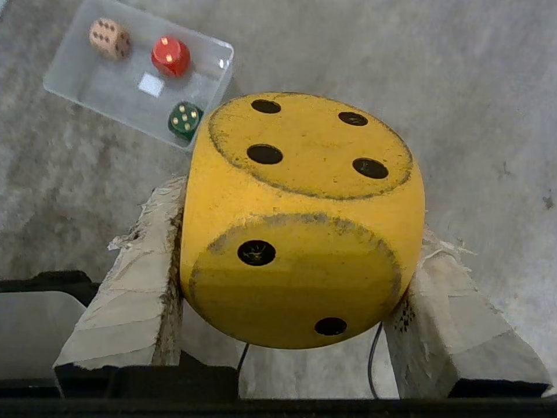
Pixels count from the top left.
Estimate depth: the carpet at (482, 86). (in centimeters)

approximately 65.8 centimeters

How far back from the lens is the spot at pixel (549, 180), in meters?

approximately 0.654 meters

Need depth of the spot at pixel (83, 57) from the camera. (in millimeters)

approximately 644 millimeters

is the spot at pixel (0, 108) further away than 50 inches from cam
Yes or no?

no

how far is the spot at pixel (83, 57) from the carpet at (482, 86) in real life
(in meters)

approximately 0.700 meters

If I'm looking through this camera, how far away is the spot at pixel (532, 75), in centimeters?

approximately 66.4 centimeters

